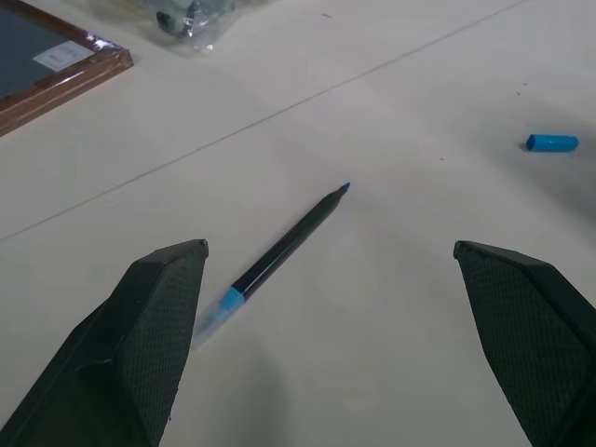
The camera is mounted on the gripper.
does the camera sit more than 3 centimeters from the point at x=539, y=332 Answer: yes
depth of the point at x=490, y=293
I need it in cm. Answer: 9 centimeters
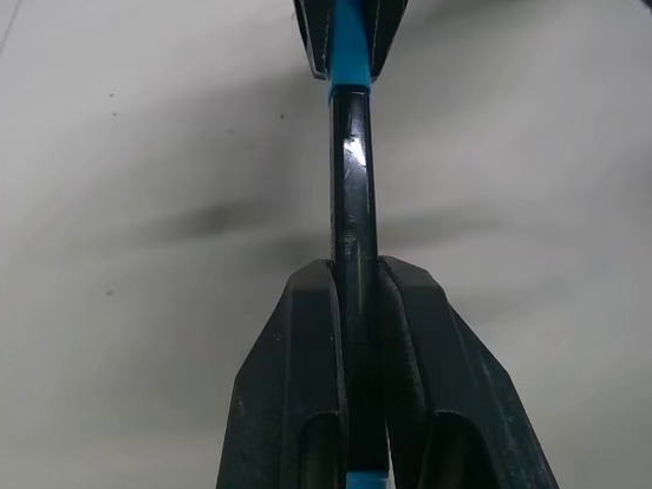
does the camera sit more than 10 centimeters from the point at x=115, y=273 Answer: yes
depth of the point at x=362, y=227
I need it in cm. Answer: 10 centimeters
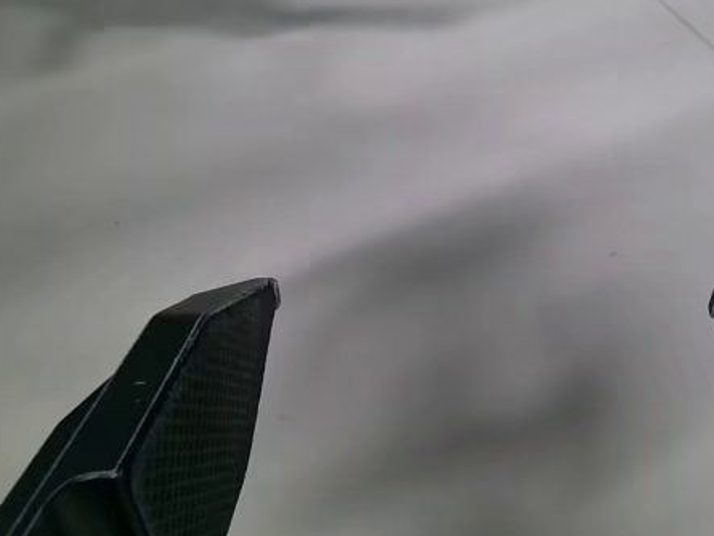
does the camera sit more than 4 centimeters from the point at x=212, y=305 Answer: yes
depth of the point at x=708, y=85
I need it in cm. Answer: 27 centimeters
